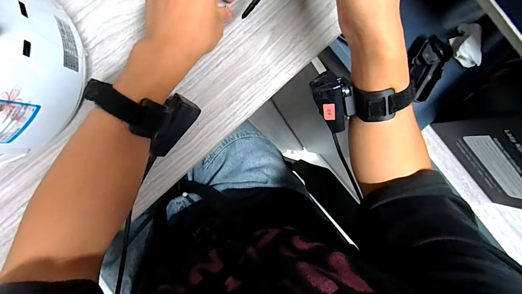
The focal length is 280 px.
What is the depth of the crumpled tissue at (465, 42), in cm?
45.7
